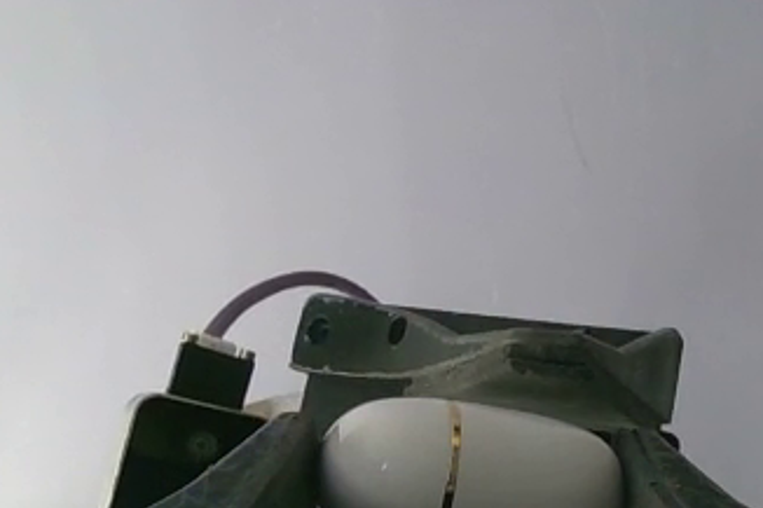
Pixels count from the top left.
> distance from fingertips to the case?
20 mm
